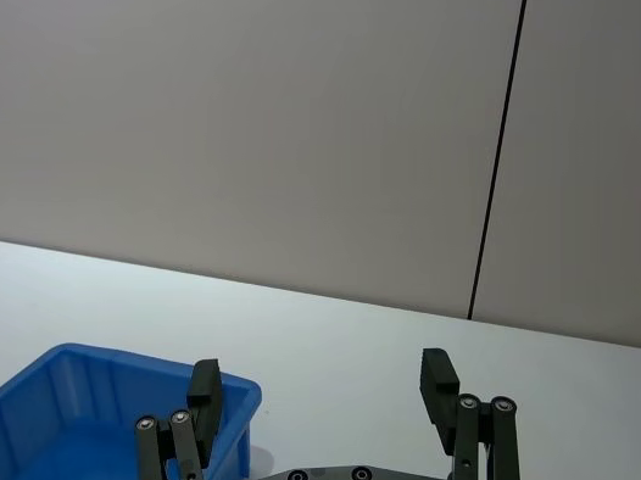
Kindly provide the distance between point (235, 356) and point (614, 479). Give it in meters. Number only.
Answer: 0.343
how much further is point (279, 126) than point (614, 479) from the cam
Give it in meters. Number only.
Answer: 0.188
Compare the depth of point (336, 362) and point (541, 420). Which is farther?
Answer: point (336, 362)
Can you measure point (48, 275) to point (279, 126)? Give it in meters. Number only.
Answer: 0.374
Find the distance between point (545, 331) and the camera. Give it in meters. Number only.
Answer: 0.561
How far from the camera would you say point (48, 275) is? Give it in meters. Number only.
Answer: 0.631
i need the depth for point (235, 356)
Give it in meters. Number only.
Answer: 0.494
